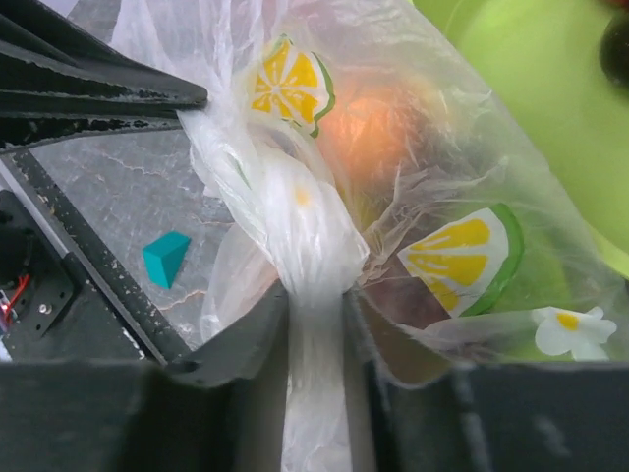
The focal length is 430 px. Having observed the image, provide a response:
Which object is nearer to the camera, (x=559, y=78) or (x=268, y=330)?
(x=268, y=330)

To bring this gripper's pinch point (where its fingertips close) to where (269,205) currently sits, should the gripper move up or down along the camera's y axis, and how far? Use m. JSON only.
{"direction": "up", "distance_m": 0.027}

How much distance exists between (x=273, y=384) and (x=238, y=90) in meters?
0.102

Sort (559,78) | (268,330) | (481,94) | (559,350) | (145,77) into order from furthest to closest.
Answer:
(559,78), (559,350), (481,94), (145,77), (268,330)

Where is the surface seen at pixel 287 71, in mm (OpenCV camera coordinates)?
(-11, -68, 176)

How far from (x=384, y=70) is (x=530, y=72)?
171mm

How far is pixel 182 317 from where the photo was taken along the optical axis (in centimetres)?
36.1

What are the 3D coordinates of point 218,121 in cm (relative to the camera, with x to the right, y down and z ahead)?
(-3.2, -3.8, 14.0)

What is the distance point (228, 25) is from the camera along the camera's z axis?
15.9cm

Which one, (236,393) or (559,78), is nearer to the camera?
(236,393)

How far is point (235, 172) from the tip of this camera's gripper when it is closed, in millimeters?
48

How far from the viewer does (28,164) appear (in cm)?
51.2

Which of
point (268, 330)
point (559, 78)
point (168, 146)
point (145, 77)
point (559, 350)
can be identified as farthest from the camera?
point (168, 146)

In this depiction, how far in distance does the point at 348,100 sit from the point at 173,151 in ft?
0.910

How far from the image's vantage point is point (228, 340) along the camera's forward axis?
89mm

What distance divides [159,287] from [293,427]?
0.274 metres

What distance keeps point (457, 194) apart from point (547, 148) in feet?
0.434

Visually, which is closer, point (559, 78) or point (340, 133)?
point (340, 133)

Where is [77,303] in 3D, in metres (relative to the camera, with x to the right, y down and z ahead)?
(-0.230, 0.065, 0.412)

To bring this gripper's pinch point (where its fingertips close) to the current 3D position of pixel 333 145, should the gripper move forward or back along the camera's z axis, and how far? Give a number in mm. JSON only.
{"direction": "forward", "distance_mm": 36}

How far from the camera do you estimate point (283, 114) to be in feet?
0.574

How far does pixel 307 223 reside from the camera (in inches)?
4.99

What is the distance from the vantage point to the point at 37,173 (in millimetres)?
498

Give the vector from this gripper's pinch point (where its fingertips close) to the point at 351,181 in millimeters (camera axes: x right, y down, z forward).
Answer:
(16, -42, 40)

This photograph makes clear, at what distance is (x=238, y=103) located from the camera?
0.148 metres

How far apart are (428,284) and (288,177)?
0.097 m

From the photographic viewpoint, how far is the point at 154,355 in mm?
364
